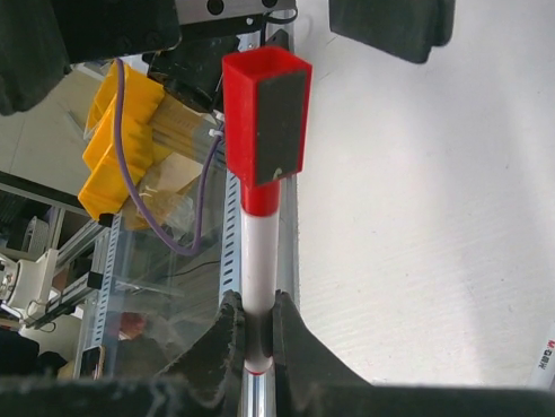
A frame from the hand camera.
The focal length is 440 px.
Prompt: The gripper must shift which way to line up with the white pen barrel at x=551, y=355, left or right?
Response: right

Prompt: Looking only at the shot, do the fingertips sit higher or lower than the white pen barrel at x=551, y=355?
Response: higher

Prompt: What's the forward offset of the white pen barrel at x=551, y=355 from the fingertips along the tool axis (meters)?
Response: 0.016

